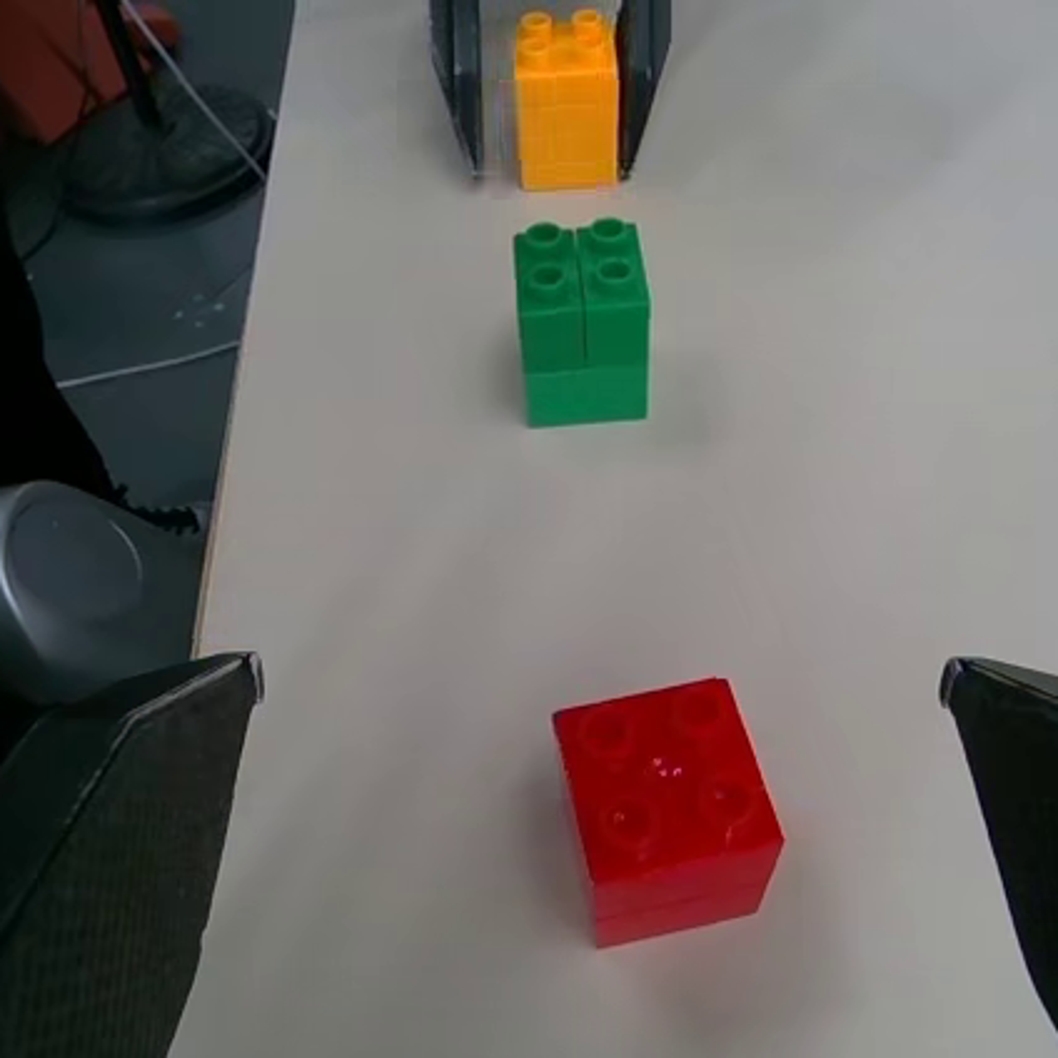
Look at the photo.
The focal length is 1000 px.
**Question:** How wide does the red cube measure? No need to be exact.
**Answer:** Approximately 3 cm.

